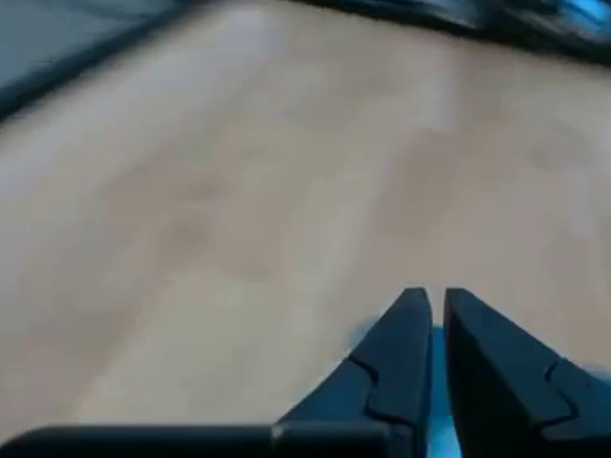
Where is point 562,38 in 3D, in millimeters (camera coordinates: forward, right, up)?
(721, 361, 269)

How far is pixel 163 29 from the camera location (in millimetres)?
667

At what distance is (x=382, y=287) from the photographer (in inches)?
14.29

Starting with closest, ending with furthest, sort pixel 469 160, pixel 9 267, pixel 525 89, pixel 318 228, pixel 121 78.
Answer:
pixel 9 267, pixel 318 228, pixel 469 160, pixel 121 78, pixel 525 89

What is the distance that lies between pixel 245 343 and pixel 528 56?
61.2 cm

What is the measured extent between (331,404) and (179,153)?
42.6 cm

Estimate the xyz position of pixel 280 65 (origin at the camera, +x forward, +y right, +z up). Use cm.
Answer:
(62.3, -2.6, 18.5)

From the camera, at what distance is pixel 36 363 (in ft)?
1.003

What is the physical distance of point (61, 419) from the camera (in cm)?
28.3

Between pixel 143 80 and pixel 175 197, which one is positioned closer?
pixel 175 197

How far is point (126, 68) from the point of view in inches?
22.76

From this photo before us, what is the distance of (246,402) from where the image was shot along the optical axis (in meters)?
0.294

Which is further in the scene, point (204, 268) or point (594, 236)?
point (594, 236)

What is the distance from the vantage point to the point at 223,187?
43.6cm

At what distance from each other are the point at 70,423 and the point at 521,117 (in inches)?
19.84

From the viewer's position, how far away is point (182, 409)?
28.9 centimetres

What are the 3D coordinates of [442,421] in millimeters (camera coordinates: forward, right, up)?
(277, 70, -99)

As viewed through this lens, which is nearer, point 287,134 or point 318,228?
point 318,228

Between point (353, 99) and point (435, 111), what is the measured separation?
87 mm

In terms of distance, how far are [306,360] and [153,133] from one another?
26.5cm

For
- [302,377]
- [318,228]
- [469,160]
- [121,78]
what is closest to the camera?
[302,377]

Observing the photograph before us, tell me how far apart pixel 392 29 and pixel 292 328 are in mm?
556

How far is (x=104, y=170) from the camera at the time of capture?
0.440 metres
